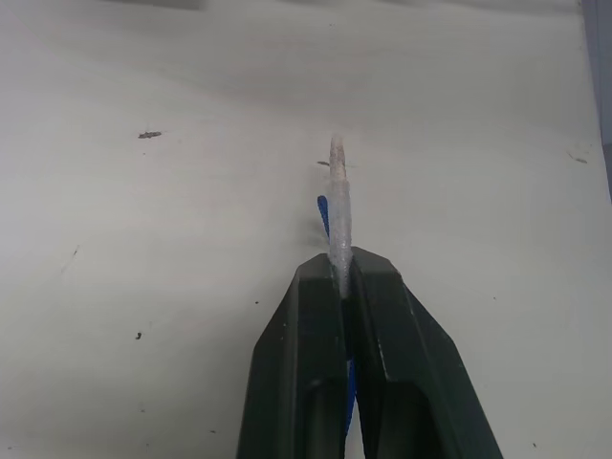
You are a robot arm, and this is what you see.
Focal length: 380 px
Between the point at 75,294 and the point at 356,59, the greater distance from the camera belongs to the point at 356,59.
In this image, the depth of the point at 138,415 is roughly 8.8 centimetres.
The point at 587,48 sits 16.1 centimetres from the camera.
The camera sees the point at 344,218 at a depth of 9.5 centimetres.
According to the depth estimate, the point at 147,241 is 11.1 centimetres from the camera.
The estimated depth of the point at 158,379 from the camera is 9.2 centimetres.
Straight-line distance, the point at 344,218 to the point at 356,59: 8.5 centimetres.
